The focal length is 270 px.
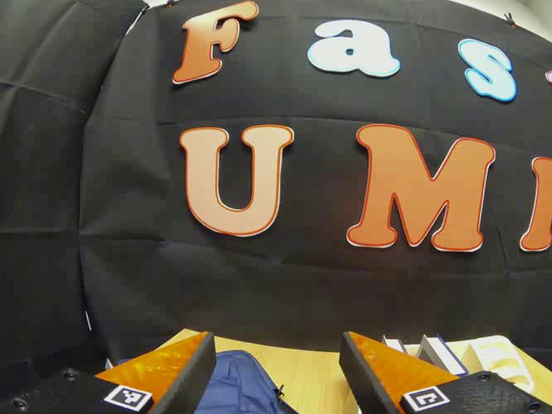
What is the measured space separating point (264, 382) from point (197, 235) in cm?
51.0

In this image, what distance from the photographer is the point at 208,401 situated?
0.35m

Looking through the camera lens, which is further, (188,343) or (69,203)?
(69,203)

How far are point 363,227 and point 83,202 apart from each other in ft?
2.87

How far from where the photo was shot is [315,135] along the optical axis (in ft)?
2.27

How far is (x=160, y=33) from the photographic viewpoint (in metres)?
0.80

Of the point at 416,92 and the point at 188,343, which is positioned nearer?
the point at 188,343

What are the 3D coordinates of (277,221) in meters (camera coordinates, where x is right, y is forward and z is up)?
(0.003, 0.720, -0.044)

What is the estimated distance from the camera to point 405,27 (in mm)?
603

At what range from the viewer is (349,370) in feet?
0.37

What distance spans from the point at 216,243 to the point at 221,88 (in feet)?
1.80

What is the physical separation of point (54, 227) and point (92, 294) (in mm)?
315

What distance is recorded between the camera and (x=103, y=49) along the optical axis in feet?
2.13

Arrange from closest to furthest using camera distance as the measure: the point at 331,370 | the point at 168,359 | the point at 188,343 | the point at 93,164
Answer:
the point at 168,359 → the point at 188,343 → the point at 331,370 → the point at 93,164

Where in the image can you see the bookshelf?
(493, 364)

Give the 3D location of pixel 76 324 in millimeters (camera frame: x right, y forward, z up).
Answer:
(-677, 615, -446)

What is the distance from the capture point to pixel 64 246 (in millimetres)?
633

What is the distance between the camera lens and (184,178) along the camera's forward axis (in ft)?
2.59
